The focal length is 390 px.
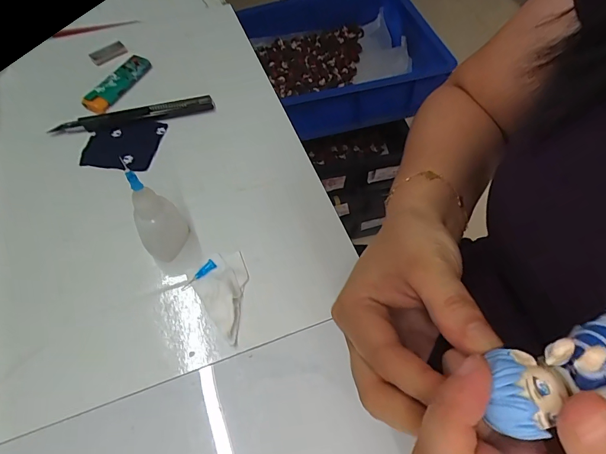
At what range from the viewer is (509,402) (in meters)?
0.12

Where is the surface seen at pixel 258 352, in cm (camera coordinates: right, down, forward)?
(-3.0, 8.6, 26.4)

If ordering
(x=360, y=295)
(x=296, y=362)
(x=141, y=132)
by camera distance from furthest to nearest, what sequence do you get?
(x=141, y=132) → (x=296, y=362) → (x=360, y=295)

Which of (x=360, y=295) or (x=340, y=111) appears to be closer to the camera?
(x=360, y=295)

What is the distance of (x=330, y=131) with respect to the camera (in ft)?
2.97

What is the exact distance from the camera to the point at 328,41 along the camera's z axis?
107.6 cm

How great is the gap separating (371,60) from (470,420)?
1.06m

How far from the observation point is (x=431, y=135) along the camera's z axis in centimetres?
30.9

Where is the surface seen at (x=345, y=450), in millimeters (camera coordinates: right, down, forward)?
(27, 141, 245)

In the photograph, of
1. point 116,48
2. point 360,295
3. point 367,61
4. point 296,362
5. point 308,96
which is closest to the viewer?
point 360,295

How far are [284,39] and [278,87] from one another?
7.61 inches

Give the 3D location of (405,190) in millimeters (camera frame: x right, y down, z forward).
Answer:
(65, -23, 246)

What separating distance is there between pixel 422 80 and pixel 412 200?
0.70 m

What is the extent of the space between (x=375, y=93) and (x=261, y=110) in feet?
1.73

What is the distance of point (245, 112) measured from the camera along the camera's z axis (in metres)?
0.37

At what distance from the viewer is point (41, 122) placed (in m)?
0.43

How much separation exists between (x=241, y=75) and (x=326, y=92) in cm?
43.4

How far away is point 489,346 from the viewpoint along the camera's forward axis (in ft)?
0.46

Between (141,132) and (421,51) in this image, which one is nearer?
(141,132)

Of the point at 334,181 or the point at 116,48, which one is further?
the point at 334,181

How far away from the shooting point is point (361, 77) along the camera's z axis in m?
1.02

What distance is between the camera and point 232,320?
26.5 centimetres

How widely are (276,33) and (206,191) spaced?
85.3 cm
